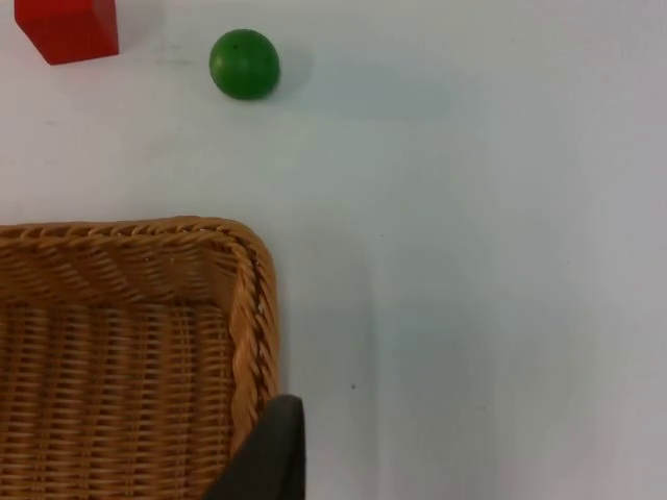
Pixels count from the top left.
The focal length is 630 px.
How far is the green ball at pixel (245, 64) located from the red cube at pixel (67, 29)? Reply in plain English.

Straight-line distance, the green ball at pixel (245, 64) to the red cube at pixel (67, 29): 12.0 cm.

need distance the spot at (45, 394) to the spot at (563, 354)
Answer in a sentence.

Between the spot at (45, 394) and the spot at (563, 354), the distance is 29.5 cm.

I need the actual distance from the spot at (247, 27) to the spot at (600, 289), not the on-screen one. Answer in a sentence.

The spot at (247, 27) and the spot at (600, 289) are 29.5 cm apart.

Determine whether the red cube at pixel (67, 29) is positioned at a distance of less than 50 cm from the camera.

yes

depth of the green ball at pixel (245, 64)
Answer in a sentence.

The picture puts the green ball at pixel (245, 64) at a depth of 40.2 cm.

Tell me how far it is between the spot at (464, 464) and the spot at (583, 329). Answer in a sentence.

As the crow flies, the spot at (464, 464) to the spot at (583, 329) is 10.5 cm.

